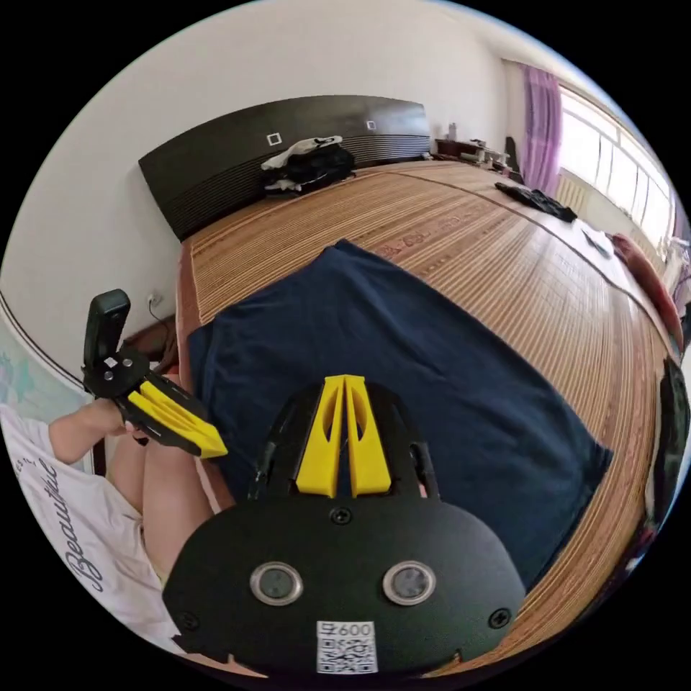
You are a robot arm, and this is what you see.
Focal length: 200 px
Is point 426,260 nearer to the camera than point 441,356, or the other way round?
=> Point 441,356
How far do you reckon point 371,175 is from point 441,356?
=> About 1066 mm
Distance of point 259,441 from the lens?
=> About 230 mm
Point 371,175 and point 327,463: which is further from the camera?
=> Point 371,175
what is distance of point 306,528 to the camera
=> About 40 mm
